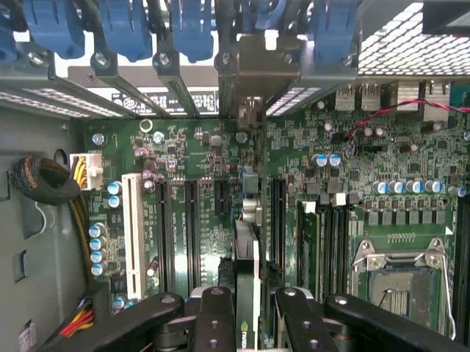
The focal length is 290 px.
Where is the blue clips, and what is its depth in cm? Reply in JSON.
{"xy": [122, 30], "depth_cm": 8.0}
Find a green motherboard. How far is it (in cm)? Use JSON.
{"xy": [198, 184], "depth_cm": 20.7}
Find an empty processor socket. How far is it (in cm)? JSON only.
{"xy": [400, 275], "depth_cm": 21.9}
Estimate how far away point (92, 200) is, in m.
0.204
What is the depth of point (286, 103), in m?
0.147
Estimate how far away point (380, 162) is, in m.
0.212
